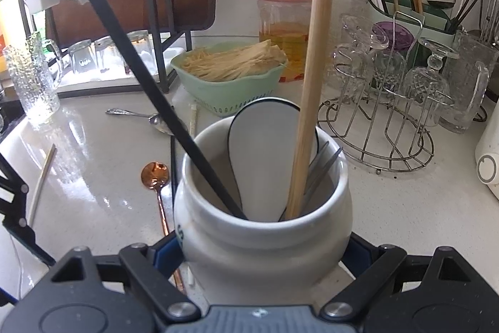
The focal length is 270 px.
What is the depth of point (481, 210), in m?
0.23
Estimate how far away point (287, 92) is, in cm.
40.2
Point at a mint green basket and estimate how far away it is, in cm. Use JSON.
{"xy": [224, 98], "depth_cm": 30.9}
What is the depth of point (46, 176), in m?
0.26
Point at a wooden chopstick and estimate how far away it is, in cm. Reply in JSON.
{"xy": [297, 189], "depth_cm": 10.4}
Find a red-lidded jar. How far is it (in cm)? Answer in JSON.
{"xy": [283, 2], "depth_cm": 35.0}
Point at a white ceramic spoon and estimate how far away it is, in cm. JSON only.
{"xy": [261, 138], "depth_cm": 11.3}
